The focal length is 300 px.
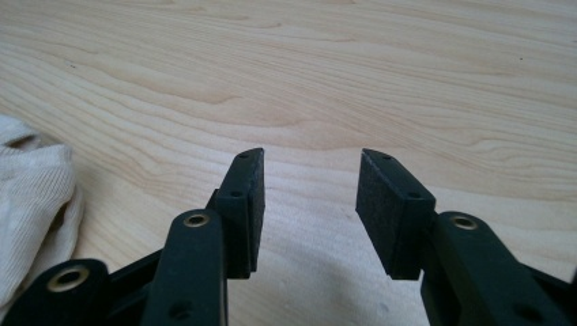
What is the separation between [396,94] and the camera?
0.194 m

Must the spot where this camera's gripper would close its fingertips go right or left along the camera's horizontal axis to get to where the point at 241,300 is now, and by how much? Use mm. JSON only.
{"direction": "left", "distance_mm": 28}

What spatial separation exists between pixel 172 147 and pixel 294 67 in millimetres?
104

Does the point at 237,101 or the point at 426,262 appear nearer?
the point at 426,262

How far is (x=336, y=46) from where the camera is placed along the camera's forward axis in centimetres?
23.0

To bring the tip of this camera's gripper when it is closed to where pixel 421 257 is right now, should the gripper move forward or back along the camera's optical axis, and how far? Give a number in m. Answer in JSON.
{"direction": "back", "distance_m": 0.036}

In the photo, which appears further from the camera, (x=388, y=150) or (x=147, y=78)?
(x=147, y=78)

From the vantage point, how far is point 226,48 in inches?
9.23

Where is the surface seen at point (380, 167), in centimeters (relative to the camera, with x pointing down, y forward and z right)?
(0.2, 9.0, 2.8)

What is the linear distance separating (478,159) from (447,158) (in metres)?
0.017

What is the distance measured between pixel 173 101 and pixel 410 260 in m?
0.175

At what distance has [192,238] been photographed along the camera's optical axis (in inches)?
2.51

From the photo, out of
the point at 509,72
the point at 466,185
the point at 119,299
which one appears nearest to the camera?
the point at 119,299

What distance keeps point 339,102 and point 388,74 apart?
0.156 ft

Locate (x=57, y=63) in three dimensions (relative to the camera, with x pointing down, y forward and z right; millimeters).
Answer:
(-79, 231, -181)

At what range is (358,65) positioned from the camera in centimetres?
21.4

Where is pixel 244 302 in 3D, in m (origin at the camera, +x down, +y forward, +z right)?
(0.057, 0.120, -0.018)

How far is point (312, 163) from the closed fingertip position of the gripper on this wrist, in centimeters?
5.0

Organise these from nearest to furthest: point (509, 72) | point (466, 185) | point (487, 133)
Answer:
point (466, 185) → point (487, 133) → point (509, 72)

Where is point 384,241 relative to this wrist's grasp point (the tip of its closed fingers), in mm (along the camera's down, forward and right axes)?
(16, -29, 18)

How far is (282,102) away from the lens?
0.633 ft

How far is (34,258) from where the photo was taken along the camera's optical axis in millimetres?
129

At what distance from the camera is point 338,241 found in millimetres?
135

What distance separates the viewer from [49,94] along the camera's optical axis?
0.680 ft

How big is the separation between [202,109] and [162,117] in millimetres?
25

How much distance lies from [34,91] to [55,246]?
13.9 centimetres

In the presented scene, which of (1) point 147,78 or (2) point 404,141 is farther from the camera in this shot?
(1) point 147,78
